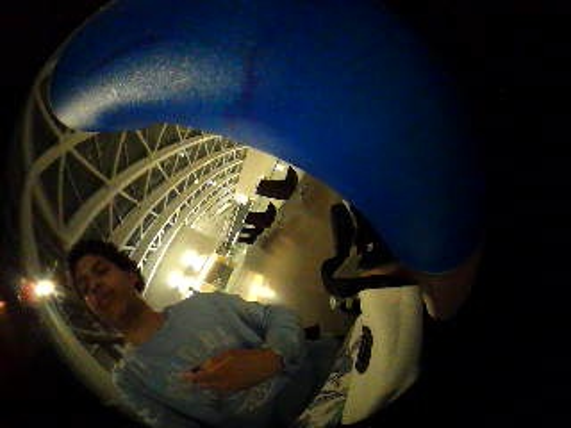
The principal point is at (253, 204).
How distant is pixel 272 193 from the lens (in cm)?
274.2

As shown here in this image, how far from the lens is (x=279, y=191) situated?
2.71m

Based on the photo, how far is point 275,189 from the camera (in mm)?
2695
